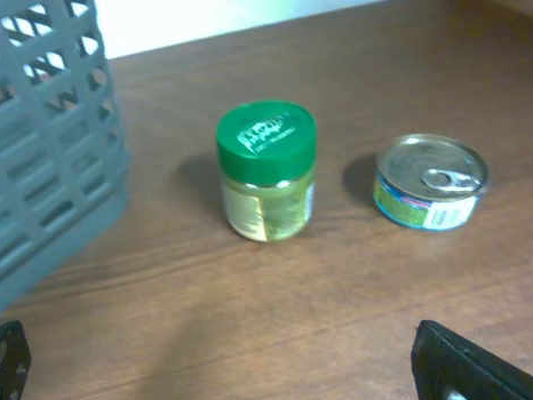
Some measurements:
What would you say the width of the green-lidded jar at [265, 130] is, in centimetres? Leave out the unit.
6.0
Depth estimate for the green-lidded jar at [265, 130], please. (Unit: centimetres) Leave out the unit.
24.2
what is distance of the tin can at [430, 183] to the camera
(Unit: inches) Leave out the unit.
10.4
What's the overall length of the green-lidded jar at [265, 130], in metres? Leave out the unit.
0.100
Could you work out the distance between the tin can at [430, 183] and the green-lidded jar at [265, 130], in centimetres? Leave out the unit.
12.6
